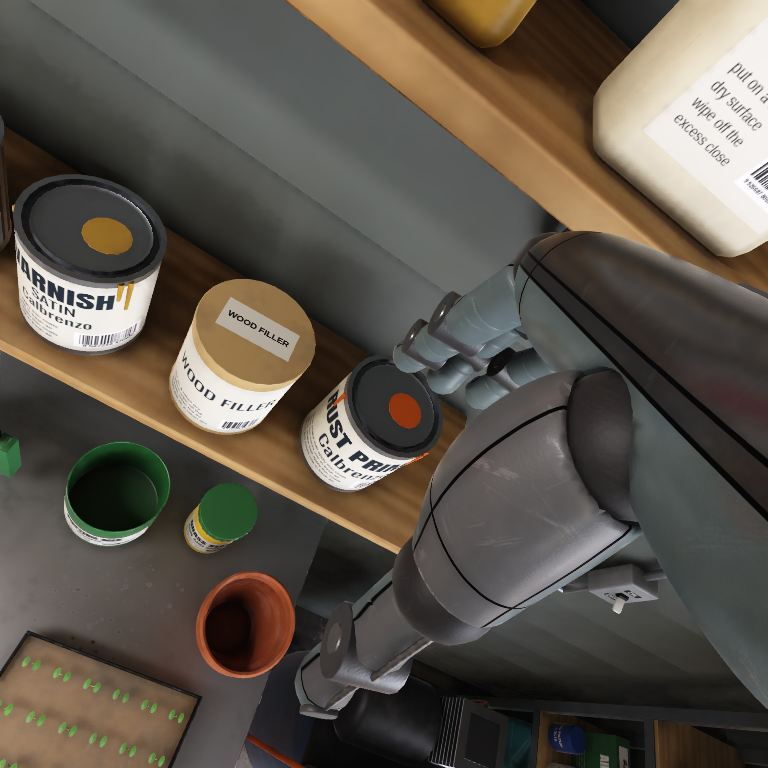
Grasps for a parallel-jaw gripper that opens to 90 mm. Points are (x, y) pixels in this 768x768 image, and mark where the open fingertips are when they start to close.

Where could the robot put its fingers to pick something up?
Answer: [[99, 552], [103, 517]]

